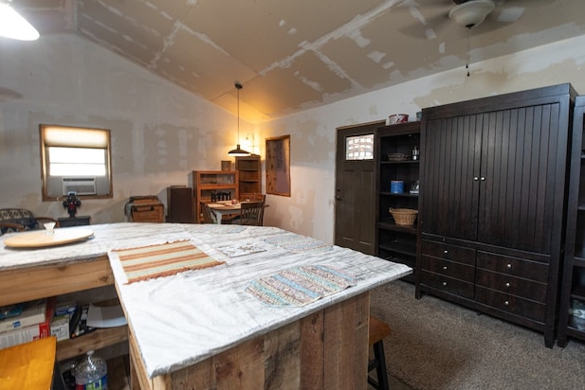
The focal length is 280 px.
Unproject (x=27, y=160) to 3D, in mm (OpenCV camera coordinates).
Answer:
(-3889, -508, 4161)

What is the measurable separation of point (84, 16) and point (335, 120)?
12.1 ft

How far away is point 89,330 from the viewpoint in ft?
5.20

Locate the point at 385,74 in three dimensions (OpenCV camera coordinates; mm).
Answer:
(1087, -1414, 3276)

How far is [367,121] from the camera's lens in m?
3.80

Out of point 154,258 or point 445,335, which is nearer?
point 154,258

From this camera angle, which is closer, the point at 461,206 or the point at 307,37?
the point at 461,206

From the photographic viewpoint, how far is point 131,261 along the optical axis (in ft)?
4.08

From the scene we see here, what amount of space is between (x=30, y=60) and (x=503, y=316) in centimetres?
655

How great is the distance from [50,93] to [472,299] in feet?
19.8

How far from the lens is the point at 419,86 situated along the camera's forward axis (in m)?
3.20

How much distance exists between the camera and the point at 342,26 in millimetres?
2734

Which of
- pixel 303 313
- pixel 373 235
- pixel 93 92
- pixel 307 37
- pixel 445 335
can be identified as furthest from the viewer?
pixel 93 92

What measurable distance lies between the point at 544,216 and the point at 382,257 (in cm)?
163

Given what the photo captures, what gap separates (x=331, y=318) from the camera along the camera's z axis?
1.01m

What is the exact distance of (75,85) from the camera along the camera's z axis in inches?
174

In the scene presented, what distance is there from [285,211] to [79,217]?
337 cm

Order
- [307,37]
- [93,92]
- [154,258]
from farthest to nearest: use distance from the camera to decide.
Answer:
1. [93,92]
2. [307,37]
3. [154,258]

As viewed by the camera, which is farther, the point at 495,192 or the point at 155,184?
the point at 155,184

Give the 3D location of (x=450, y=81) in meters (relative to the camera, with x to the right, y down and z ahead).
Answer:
(1.67, -1.19, 2.95)

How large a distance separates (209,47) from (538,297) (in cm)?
425

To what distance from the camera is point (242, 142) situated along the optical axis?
5988mm

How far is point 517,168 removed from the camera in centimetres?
216
